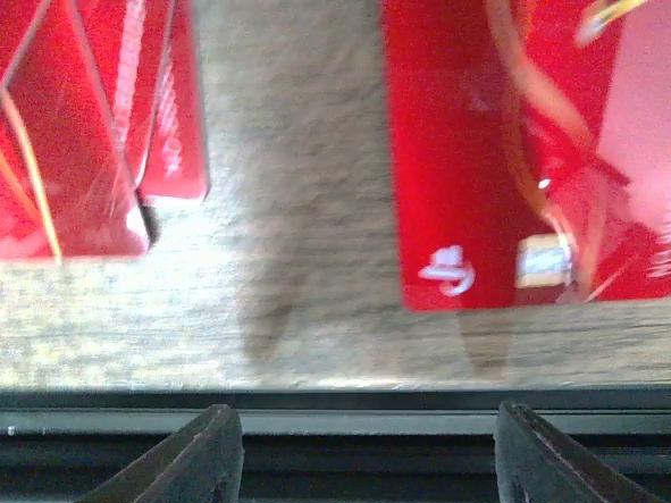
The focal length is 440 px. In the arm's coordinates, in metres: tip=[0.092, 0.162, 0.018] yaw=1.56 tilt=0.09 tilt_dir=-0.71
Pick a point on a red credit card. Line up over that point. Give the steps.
Red credit card: at (127, 31)
Spot straight below the gripper: (371, 397)
Gap right in the picture ≈ -0.036 m
Gap up in the picture ≈ 0.077 m
Picture right, in the arm's axes = (cos(yaw), sin(yaw)) = (cos(1.56), sin(1.56)) = (0.011, 1.000)
Picture up, in the arm's axes = (-sin(yaw), cos(yaw)) = (-1.000, 0.011)
Move = gap right * picture right + gap up * picture up = -0.036 * (0.011, 1.000) + 0.077 * (-1.000, 0.011) = (-0.077, -0.035) m
New position = tip + move = (0.092, 0.162) + (-0.077, -0.035) = (0.015, 0.127) m
Distance to move = sqrt((-0.077)^2 + (-0.035)^2) = 0.085 m
Lined up to begin with (within 0.02 m)? 0.085 >= 0.02, so no
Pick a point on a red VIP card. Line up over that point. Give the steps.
Red VIP card: at (66, 190)
Spot straight below the gripper: (371, 397)
Gap right in the picture ≈ -0.056 m
Gap up in the picture ≈ 0.051 m
Picture right, in the arm's axes = (cos(yaw), sin(yaw)) = (cos(1.56), sin(1.56)) = (0.011, 1.000)
Picture up, in the arm's axes = (-sin(yaw), cos(yaw)) = (-1.000, 0.011)
Move = gap right * picture right + gap up * picture up = -0.056 * (0.011, 1.000) + 0.051 * (-1.000, 0.011) = (-0.052, -0.055) m
New position = tip + move = (0.092, 0.162) + (-0.052, -0.055) = (0.040, 0.107) m
Distance to move = sqrt((-0.052)^2 + (-0.055)^2) = 0.076 m
Lined up to begin with (within 0.02 m)? 0.076 >= 0.02, so no
